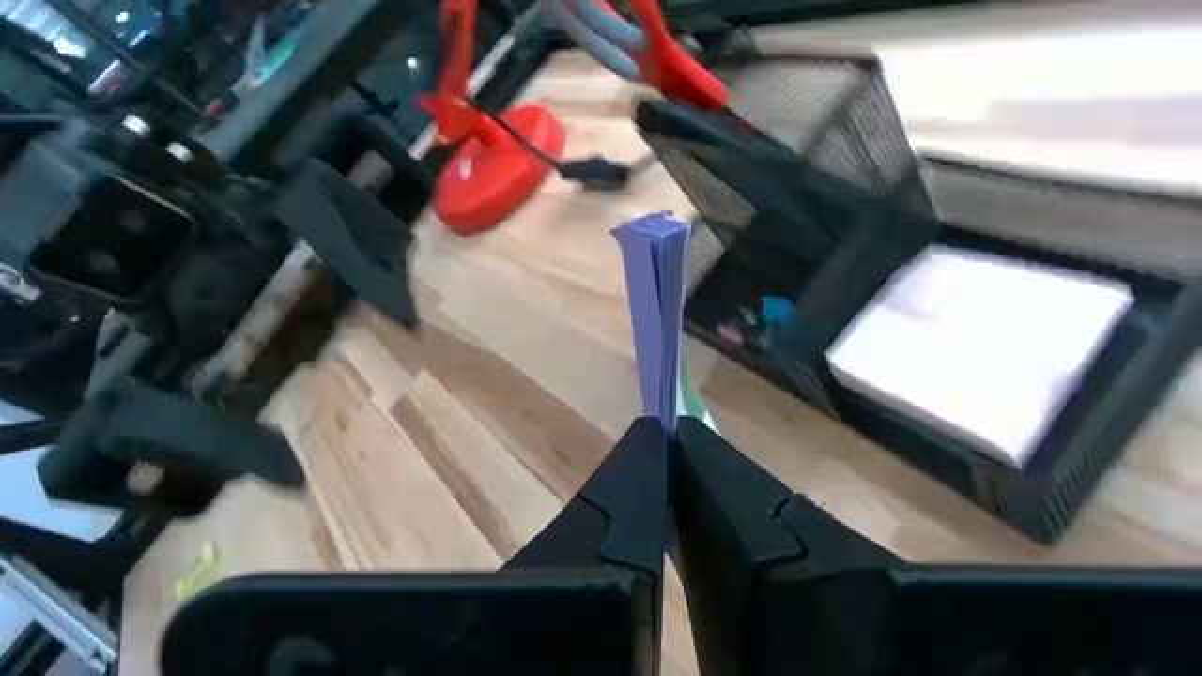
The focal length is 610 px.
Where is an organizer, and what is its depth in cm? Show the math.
Position in the image: (799, 171)
Edge pixels: (673, 104), (1159, 395)
Span in the image = √((1159 - 673)² + (395 - 104)²) = 566 px
Real span ≈ 20.7 cm
Depth = focal length · real span / span in the image = 610 · 20.7 / 566 = 22.3 cm
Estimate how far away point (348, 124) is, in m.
0.26
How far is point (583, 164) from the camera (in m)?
0.47
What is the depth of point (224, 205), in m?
0.25
